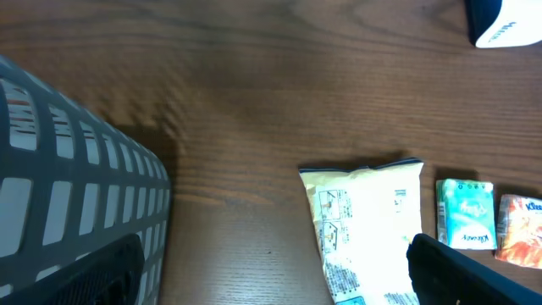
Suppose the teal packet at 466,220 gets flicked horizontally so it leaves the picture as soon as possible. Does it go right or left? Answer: right
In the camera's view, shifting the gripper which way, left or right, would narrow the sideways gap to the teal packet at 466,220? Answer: right
